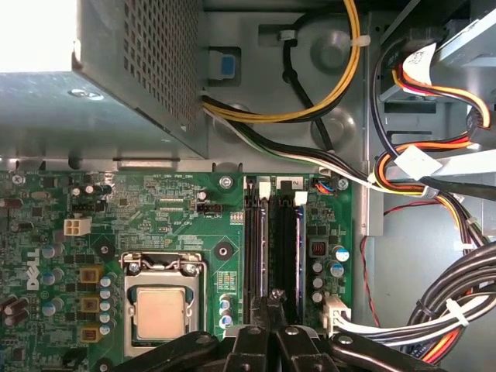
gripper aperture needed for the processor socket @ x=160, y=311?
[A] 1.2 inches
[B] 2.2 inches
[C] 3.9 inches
A
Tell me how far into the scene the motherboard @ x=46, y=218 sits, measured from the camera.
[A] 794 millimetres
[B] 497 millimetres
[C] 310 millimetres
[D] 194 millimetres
D
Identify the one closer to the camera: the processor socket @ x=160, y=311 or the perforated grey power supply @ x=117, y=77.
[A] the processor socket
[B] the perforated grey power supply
B
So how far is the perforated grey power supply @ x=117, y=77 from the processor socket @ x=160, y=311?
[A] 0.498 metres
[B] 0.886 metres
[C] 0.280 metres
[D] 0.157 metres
D
